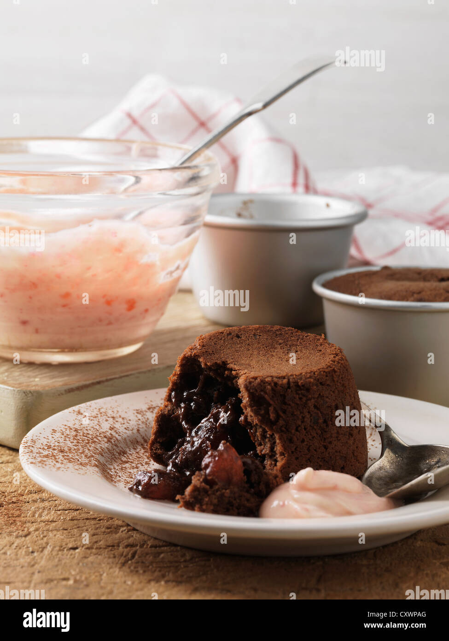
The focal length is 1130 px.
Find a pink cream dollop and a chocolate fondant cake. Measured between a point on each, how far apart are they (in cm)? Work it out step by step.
Pink cream dollop: pixel (322, 496), depth ~ 36.5 cm
Chocolate fondant cake: pixel (251, 419), depth ~ 39.3 cm
Gap in the image plane ~ 3.2 cm
Depth gap = 39.3 - 36.5 = 2.8 cm
Total distance = sqrt(gap in the image plane**2 + depth gap**2) = sqrt(3.2**2 + 2.8**2) = 4.3 cm
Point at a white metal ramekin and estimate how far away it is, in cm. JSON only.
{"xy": [270, 256], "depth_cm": 54.3}
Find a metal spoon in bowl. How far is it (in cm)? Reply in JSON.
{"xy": [253, 108], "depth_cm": 52.3}
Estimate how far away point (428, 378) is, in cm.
47.9
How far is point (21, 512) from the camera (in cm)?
39.4
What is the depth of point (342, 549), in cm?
36.2
